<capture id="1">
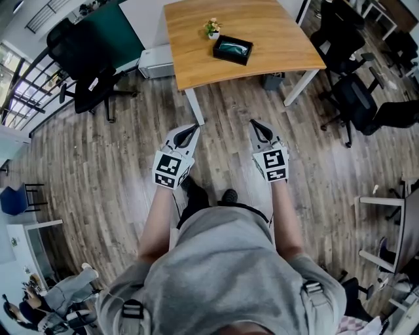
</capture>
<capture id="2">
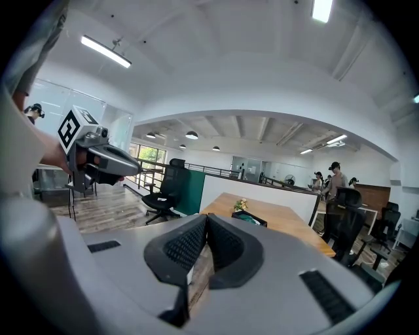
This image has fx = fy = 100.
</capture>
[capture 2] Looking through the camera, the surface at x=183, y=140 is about 23.3 ft away.
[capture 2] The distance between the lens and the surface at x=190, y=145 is 23.9 ft.
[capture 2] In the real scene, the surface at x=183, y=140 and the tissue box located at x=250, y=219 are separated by 23.9 ft, point to point.
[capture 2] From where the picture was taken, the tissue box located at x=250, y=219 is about 1.9 ft away.
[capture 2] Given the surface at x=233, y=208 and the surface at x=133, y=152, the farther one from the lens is the surface at x=133, y=152.
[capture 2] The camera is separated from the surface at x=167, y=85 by 7.8 ft.
